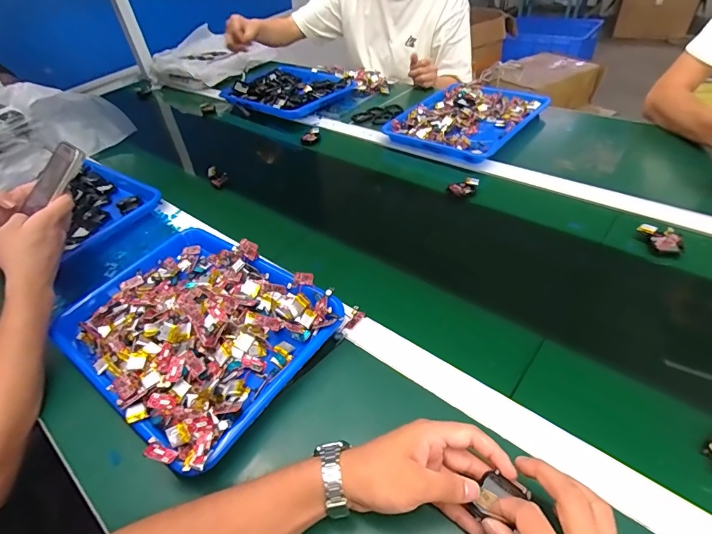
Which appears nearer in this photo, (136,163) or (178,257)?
(178,257)

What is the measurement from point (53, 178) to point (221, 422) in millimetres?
435

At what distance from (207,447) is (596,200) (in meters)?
0.66

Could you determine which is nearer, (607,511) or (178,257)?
(607,511)

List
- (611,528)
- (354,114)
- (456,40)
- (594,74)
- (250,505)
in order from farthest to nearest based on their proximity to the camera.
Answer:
1. (594,74)
2. (456,40)
3. (354,114)
4. (250,505)
5. (611,528)

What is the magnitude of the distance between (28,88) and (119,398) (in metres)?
0.78

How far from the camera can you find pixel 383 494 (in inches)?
11.98

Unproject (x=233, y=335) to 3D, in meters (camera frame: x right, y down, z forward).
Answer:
(-0.148, 0.082, 0.474)

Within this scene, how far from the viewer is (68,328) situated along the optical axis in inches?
20.71

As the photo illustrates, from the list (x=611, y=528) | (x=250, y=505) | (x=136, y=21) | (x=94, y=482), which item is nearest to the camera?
(x=611, y=528)

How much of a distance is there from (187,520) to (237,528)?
0.04 metres

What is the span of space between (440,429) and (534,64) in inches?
93.18

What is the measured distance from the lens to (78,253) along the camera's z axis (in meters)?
0.63

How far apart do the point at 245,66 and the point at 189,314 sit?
3.391 ft

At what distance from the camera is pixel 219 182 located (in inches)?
30.48

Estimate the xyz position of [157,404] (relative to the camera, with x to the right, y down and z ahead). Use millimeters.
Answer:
(-207, 143, 409)

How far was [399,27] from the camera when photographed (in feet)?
3.68

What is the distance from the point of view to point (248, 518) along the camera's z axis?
0.31 meters

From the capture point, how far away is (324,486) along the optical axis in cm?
31.9

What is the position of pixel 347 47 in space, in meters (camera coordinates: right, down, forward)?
(-0.029, -0.666, 1.215)

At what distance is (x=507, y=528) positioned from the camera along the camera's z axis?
304mm

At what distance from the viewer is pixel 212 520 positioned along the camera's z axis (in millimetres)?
306

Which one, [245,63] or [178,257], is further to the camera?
[245,63]
